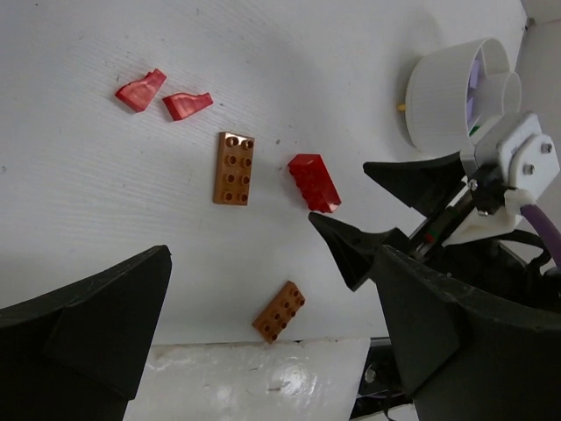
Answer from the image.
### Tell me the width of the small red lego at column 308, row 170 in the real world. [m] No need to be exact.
It measures about 0.03 m.

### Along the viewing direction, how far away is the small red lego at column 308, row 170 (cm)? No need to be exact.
Roughly 34 cm.

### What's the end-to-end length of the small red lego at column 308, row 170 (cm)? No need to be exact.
close to 7 cm

